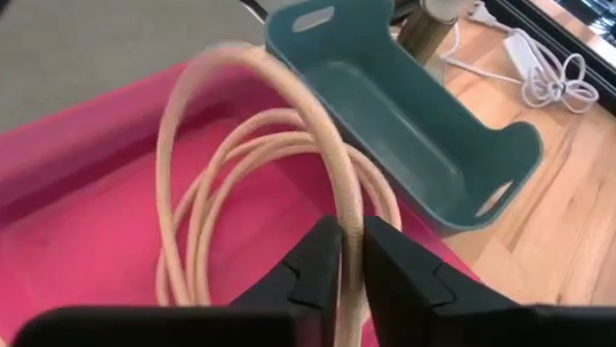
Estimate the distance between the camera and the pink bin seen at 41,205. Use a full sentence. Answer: From the viewpoint of this photo, the pink bin seen at 41,205 is 0.225 meters away.
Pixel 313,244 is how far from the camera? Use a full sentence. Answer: From the lens, pixel 313,244 is about 0.084 meters away.
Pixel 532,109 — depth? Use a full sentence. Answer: The camera sees pixel 532,109 at a depth of 0.427 meters.
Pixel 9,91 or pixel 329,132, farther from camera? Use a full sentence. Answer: For pixel 9,91 versus pixel 329,132, the deeper object is pixel 9,91.
